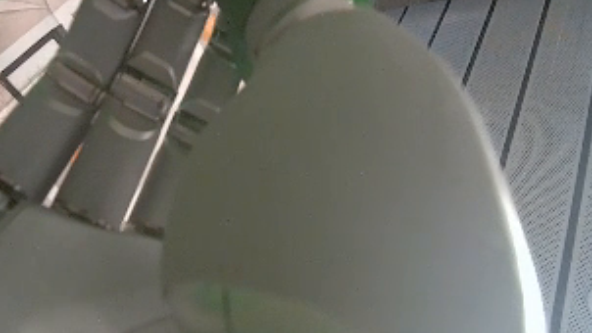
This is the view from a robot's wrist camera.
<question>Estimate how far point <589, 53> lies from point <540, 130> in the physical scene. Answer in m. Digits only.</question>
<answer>0.37</answer>
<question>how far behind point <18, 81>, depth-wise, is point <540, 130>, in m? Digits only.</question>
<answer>1.08</answer>
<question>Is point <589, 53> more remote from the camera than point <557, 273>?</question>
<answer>Yes</answer>
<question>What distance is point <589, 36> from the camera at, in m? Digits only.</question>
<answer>1.80</answer>
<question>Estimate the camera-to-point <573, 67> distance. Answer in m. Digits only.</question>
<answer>1.73</answer>
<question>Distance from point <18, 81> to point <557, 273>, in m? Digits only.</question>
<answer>1.33</answer>
